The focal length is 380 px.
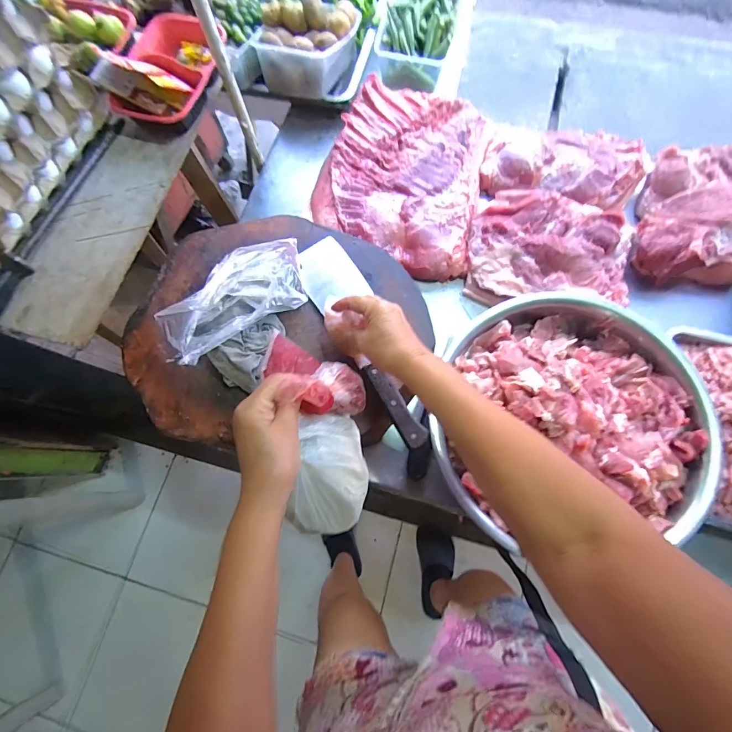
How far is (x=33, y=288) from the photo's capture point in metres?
0.567

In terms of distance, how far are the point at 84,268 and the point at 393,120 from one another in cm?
61.3

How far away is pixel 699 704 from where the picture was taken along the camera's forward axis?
195 millimetres

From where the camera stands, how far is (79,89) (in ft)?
1.963

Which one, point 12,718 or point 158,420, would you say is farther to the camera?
point 12,718

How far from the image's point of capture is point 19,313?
0.558 m

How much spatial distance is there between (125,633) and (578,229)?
161.1 centimetres

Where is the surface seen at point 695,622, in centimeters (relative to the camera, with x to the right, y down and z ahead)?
(18.5, 14.4, 21.5)

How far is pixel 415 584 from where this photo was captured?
1.161 metres

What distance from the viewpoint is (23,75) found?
51.7 cm

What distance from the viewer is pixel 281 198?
786mm

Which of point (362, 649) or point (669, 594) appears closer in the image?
point (669, 594)

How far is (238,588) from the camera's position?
0.998ft

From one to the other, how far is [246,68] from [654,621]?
1005 mm

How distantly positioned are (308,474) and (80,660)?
1.352m

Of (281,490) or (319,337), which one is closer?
(281,490)

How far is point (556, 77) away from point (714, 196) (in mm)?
1631

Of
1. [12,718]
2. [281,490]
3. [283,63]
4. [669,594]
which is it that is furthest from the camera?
[12,718]

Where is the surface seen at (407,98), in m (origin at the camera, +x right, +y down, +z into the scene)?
(0.084, -0.540, 0.773)

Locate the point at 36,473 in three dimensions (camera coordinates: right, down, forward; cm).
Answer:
(-89.2, 29.1, 103.7)

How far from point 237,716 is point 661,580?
0.301m

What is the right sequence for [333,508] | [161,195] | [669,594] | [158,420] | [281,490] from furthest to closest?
[161,195], [158,420], [333,508], [281,490], [669,594]

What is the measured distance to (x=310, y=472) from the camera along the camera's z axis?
397 millimetres
